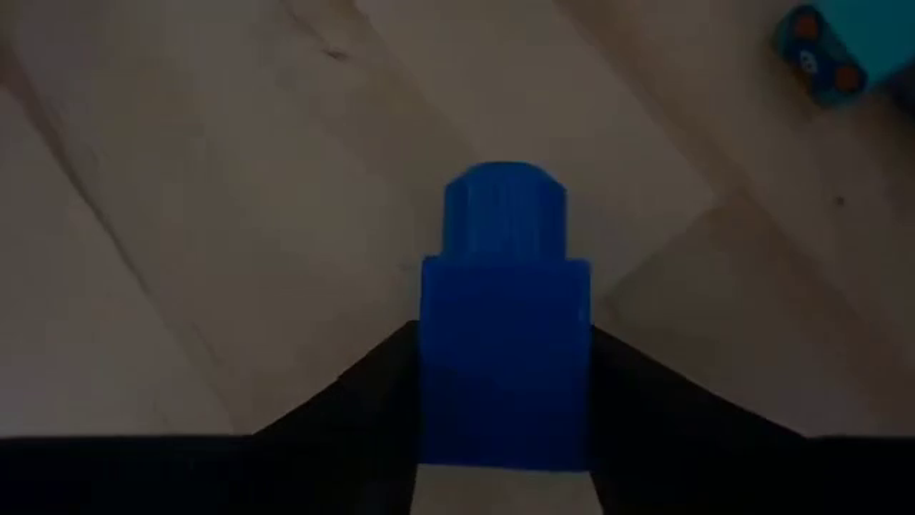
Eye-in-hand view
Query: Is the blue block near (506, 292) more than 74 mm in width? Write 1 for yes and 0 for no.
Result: 0
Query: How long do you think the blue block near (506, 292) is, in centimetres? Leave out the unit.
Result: 5.9
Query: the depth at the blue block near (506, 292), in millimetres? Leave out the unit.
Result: 88
